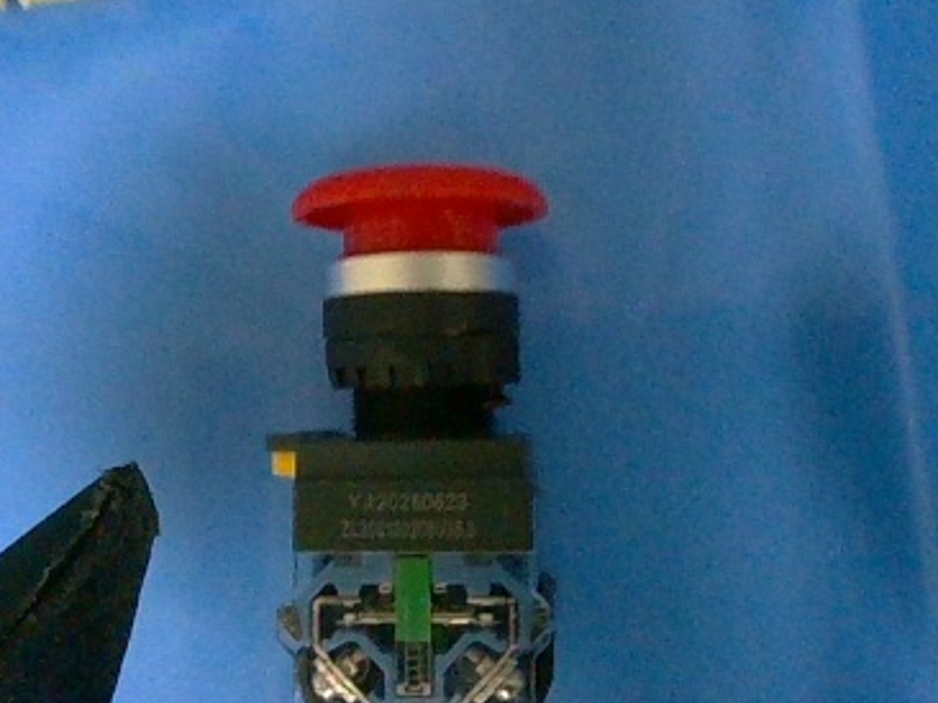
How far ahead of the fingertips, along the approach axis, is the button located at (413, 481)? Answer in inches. 1.0 inches
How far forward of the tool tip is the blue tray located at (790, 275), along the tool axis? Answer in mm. 67 millimeters
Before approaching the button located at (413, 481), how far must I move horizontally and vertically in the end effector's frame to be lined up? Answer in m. 0.014 meters left, 0.022 meters down
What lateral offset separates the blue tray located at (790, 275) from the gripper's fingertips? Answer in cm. 4.6 centimeters right
